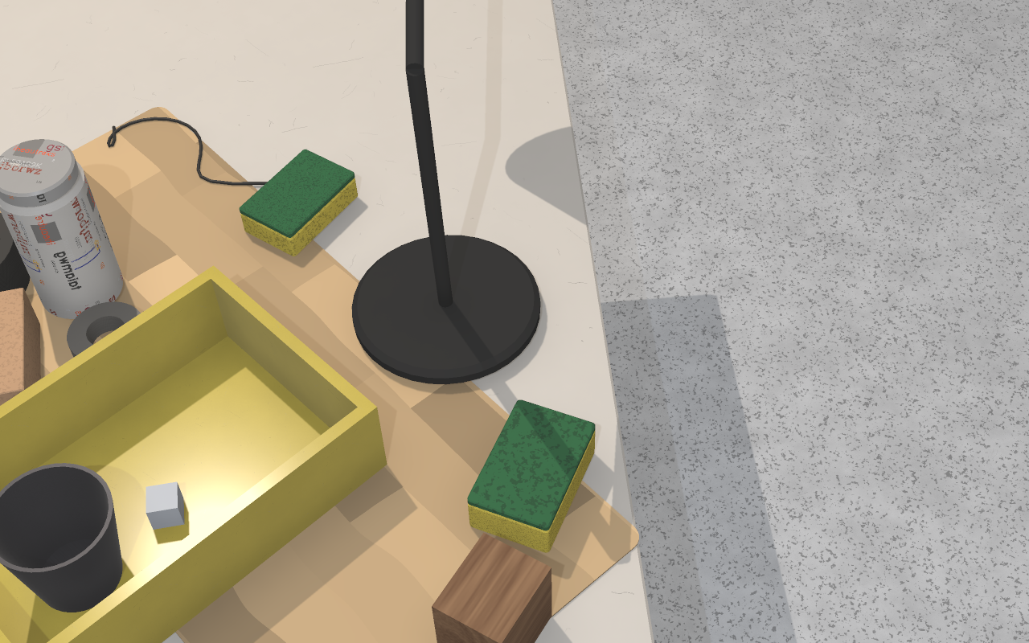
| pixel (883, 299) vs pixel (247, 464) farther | pixel (883, 299) |
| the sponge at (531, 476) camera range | 99.8 centimetres |
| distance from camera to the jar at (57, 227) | 107.0 centimetres |
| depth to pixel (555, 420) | 103.0 centimetres |
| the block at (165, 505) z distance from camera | 100.4 centimetres |
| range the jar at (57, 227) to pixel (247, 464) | 23.9 centimetres |
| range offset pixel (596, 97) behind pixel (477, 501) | 135.9 centimetres |
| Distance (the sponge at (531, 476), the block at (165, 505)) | 27.1 centimetres |
